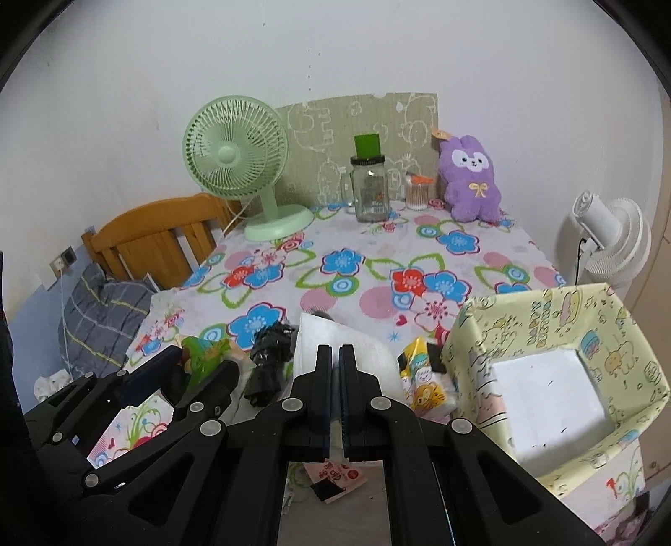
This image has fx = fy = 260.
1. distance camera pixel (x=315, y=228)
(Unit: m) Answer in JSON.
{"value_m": 0.551}
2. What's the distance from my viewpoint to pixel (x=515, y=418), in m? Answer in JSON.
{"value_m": 0.172}
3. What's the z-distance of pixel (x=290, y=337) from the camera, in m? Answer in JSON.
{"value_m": 0.285}
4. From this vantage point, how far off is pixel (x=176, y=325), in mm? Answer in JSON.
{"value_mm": 362}
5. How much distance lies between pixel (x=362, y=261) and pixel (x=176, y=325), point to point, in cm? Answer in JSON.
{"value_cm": 32.5}
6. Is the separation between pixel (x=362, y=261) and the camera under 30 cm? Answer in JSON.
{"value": false}
